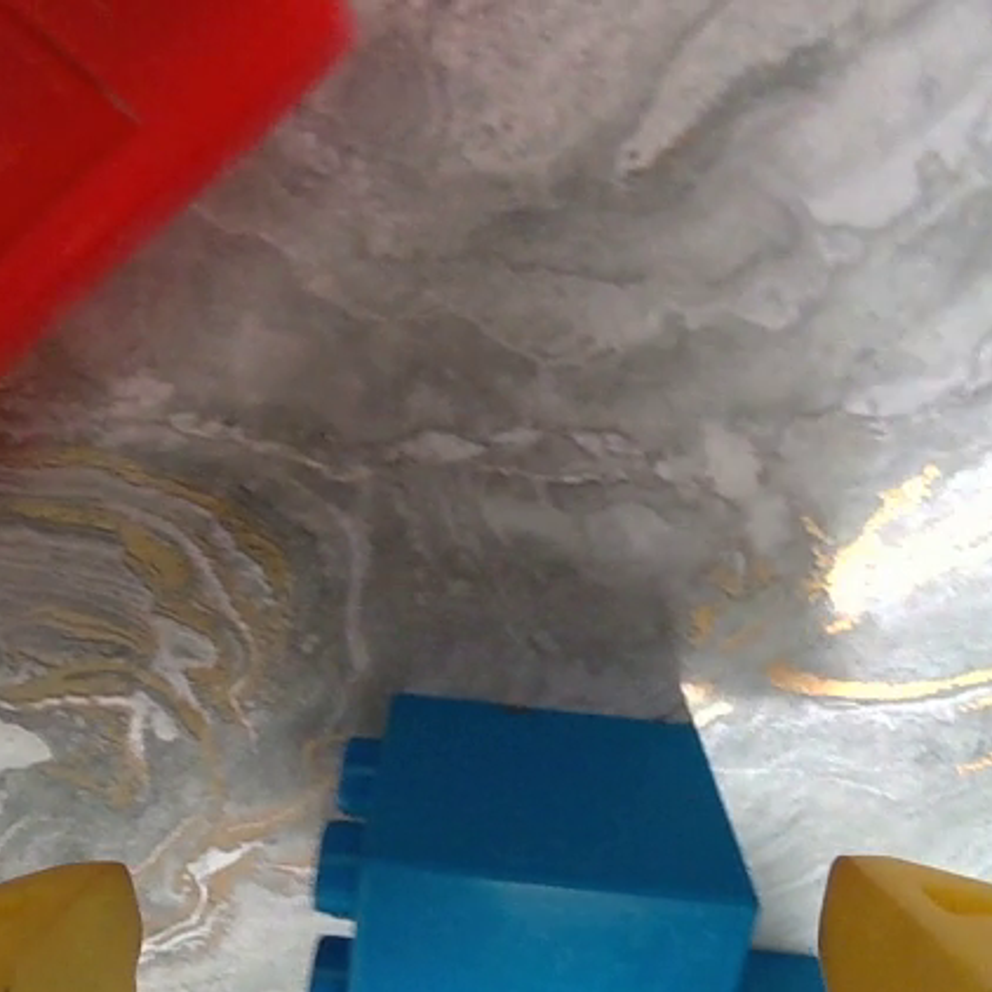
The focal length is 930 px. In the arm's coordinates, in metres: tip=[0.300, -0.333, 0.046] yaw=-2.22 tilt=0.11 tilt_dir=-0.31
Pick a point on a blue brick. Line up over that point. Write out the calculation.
Blue brick: at (534, 929)
Going straight down, the gripper lands at: (475, 912)
Error right in the picture ~ 0.006 m
Error up in the picture ~ 0.002 m
Picture right, in the arm's axes = (cos(yaw), sin(yaw)) = (cos(-2.22), sin(-2.22)) = (-0.605, -0.797)
Picture up, in the arm's axes = (-sin(yaw), cos(yaw)) = (0.797, -0.605)
Move = error right * picture right + error up * picture up = 0.006 * (-0.605, -0.797) + 0.002 * (0.797, -0.605) = (-0.002, -0.006) m
Target = tip + move = (0.300, -0.333) + (-0.002, -0.006) = (0.298, -0.339) m
Length of the move = sqrt((-0.002)**2 + (-0.006)**2) = 0.006 m
Lined up before the move (within 0.02 m)? 0.006 < 0.02, so yes
